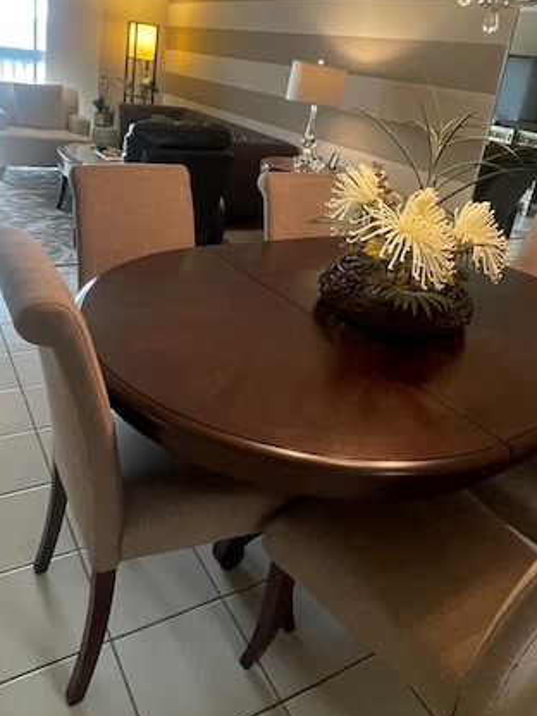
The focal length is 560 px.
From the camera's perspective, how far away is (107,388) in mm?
1068

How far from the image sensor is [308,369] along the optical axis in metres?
1.17

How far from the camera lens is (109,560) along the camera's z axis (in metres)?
1.20

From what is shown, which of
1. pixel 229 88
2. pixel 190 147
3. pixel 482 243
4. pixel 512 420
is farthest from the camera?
pixel 229 88

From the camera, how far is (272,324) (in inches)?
52.5

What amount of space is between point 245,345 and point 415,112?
270 cm

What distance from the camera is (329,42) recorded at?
3.82m

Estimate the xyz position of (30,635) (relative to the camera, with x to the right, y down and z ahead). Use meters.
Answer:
(-0.58, 0.64, 1.48)

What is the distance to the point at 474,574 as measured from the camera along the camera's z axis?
3.75ft

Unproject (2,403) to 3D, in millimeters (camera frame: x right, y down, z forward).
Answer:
(-1030, 144, 2206)

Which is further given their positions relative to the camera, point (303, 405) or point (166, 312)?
point (166, 312)

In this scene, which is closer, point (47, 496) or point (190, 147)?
point (47, 496)

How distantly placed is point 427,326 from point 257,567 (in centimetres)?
90

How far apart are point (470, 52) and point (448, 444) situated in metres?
2.73

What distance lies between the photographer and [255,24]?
462 centimetres

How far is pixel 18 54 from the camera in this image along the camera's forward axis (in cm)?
615

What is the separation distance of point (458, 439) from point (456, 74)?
2.70 metres

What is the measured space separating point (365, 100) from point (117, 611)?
131 inches

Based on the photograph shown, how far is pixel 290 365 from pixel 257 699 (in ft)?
2.61

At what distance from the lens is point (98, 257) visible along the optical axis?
74.1 inches

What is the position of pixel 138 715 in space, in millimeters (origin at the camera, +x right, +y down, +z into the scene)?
(-284, 746, 1370)

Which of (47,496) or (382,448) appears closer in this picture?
(382,448)

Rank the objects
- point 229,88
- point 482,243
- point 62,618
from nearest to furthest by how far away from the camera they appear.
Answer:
point 482,243, point 62,618, point 229,88
